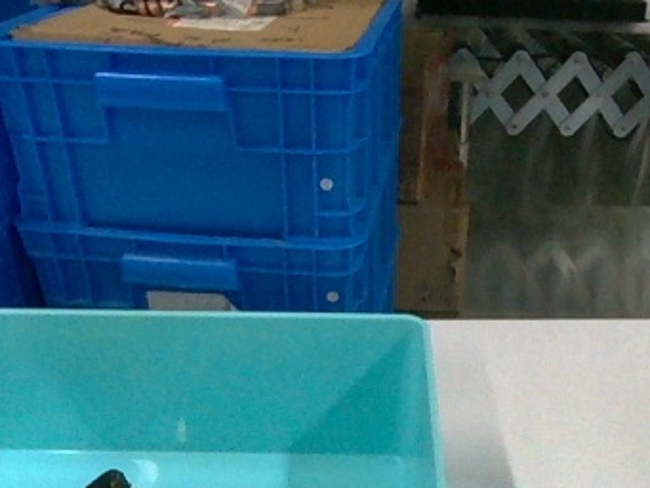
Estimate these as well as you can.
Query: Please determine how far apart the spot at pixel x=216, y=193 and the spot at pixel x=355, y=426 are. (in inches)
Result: 10.8
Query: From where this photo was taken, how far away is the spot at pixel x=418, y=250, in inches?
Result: 43.7
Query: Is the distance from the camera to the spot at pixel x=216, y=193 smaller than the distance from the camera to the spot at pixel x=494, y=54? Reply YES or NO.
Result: YES.
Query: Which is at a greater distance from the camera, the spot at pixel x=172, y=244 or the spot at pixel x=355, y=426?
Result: spot at pixel x=172, y=244
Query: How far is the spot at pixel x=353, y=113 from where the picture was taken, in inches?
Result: 24.8
